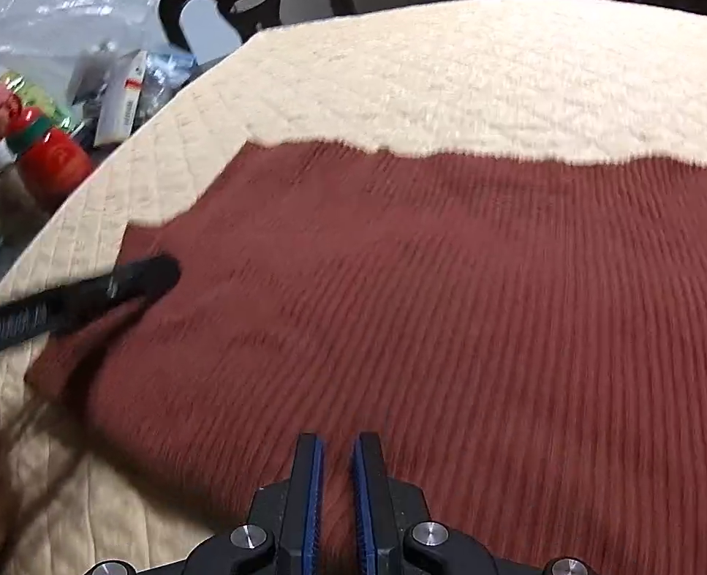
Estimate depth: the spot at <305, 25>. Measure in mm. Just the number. 623
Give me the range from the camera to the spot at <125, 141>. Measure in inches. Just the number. 20.4
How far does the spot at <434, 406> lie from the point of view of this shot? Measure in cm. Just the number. 12.6
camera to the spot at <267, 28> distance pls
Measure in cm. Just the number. 79.4
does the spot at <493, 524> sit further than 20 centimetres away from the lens Nope
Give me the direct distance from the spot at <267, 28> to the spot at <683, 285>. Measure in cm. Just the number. 89.3
